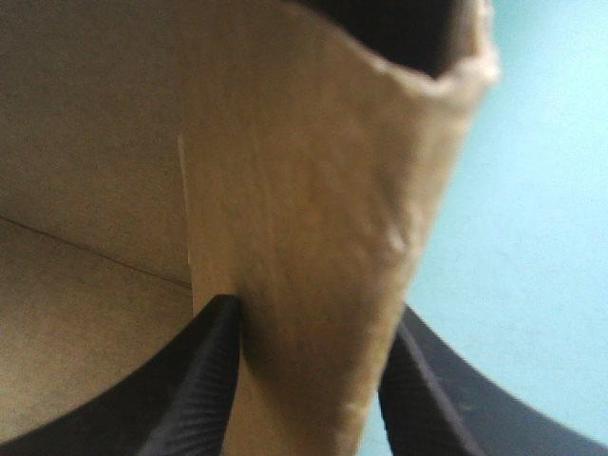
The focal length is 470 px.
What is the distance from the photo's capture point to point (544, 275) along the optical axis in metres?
0.25

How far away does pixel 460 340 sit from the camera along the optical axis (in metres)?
0.23

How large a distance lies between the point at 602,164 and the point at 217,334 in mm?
293

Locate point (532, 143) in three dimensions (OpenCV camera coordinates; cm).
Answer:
(15.0, -4.1, 30.9)

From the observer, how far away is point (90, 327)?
0.747 feet

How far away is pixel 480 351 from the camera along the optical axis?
22.5cm

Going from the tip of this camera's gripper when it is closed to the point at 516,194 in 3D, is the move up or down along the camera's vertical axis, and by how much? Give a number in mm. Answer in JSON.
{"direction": "up", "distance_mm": 39}

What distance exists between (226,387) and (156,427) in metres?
0.04

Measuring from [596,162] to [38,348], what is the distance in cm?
33.2

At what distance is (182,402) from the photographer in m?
0.07

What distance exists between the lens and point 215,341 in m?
0.09

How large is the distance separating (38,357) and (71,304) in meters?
0.03

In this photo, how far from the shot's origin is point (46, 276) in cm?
24.2

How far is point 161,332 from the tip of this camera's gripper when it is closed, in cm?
12.8

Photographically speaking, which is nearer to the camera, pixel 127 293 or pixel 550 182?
pixel 127 293

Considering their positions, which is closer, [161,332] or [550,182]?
[161,332]

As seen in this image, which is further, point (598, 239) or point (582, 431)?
point (598, 239)

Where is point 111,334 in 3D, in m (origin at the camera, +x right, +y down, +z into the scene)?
(-0.091, 0.062, 0.226)

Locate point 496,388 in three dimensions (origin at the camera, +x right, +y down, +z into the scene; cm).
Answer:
(3.2, 3.1, 8.0)

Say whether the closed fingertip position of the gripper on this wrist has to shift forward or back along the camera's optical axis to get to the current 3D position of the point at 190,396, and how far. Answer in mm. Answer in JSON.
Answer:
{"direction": "back", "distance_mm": 46}

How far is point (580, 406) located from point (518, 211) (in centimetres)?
10.8

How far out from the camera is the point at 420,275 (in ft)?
0.82

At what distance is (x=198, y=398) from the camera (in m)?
0.08

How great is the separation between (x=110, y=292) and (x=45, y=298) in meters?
0.03

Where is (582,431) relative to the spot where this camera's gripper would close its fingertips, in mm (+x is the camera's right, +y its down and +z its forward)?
(120, 66, 82)
